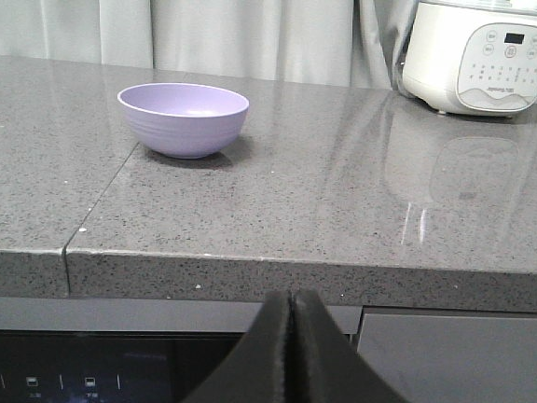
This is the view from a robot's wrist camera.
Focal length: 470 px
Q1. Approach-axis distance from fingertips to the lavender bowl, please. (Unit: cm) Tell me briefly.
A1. Around 33.8 cm to go.

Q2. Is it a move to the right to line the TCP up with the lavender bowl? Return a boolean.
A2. false

